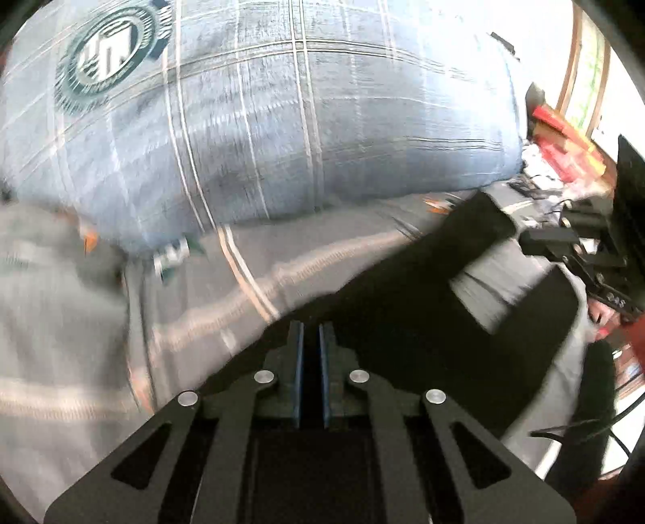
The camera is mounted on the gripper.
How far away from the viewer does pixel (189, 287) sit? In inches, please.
9.4 inches
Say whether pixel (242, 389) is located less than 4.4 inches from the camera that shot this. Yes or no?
Yes
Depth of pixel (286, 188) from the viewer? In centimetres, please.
31.3 centimetres
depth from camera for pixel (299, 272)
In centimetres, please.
25.2 centimetres
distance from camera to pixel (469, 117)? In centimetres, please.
37.5 centimetres
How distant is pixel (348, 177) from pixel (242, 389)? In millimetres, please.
331 millimetres
